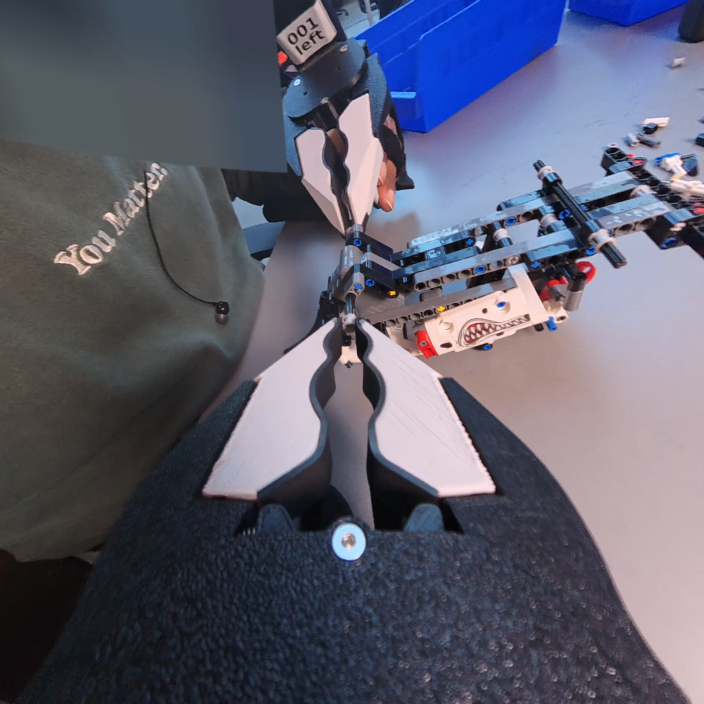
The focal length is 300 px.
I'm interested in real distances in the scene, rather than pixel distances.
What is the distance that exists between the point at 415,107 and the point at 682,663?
0.53 meters

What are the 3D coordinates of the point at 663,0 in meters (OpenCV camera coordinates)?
(0.413, -0.466, 0.392)

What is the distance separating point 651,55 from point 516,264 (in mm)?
448

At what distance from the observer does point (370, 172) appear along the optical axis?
203 millimetres

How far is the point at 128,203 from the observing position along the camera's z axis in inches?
9.08

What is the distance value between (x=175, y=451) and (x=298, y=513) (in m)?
0.03

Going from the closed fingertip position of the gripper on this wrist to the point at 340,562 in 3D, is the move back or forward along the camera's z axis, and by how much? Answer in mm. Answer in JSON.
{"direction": "back", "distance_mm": 103}

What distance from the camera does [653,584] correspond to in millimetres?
123

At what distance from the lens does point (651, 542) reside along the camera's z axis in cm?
13.0

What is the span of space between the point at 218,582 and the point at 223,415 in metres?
0.04

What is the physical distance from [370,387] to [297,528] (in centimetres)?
10.6

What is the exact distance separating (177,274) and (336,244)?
16.9 centimetres

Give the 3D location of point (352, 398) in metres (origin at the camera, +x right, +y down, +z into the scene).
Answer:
(0.000, 0.035, 0.220)

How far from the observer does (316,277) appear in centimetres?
32.0

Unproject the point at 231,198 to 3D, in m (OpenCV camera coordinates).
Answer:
(-0.174, -0.223, 0.428)

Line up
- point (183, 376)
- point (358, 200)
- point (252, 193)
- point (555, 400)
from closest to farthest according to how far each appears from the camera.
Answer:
point (555, 400), point (358, 200), point (183, 376), point (252, 193)

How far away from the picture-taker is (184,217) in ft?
0.91

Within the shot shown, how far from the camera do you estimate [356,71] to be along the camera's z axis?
0.704 feet

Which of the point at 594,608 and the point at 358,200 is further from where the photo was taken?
the point at 358,200

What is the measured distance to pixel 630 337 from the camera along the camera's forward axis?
18.1 centimetres

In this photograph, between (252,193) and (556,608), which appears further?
(252,193)

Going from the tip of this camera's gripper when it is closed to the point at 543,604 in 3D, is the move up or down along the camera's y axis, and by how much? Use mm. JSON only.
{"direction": "down", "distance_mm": 53}

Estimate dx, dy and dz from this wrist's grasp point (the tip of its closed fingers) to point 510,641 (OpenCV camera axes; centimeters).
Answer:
(2.2, 5.5, -11.1)

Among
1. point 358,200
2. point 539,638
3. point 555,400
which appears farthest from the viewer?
point 358,200

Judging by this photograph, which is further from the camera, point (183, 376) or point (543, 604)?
point (183, 376)

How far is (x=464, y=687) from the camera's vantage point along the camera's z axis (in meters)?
0.04

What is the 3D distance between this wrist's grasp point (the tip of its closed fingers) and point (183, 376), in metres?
0.18
